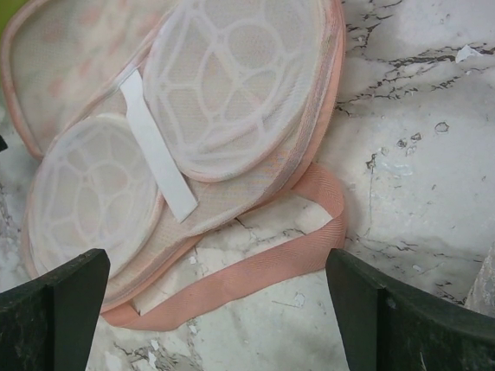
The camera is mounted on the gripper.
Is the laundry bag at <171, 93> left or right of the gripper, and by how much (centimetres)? 3.6 left
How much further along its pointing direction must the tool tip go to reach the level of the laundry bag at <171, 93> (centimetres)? 16.3
